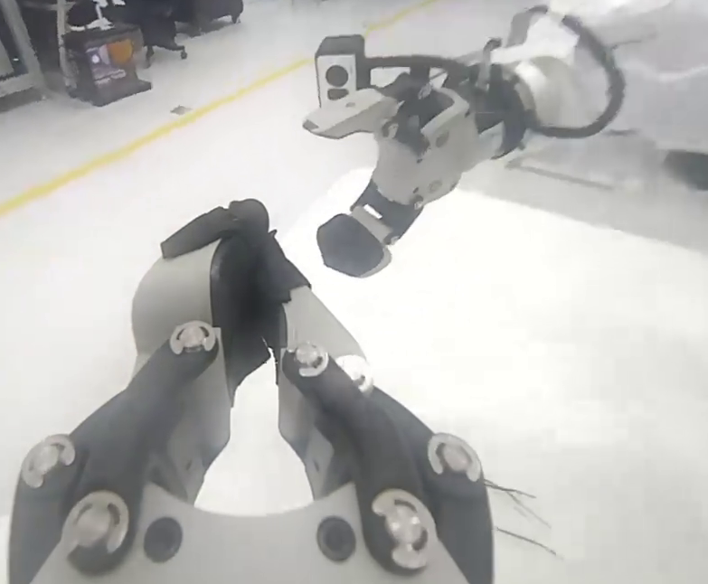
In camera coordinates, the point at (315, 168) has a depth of 204.4 cm.
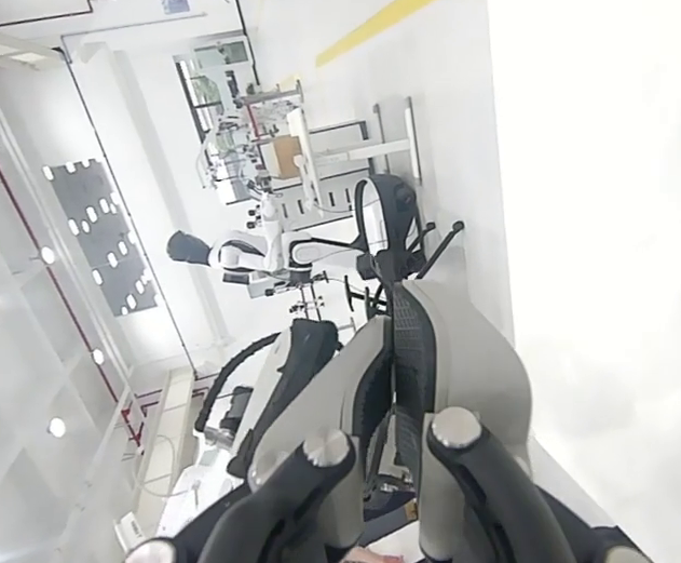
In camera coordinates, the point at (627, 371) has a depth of 39.2 cm.
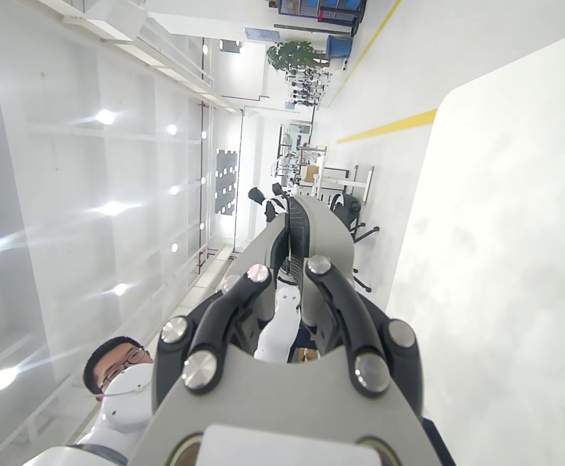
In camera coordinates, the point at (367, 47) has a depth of 321.7 cm.
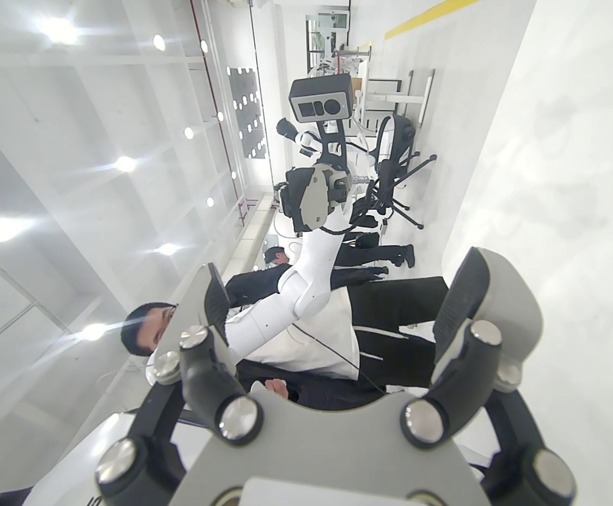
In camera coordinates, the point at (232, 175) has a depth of 682.7 cm.
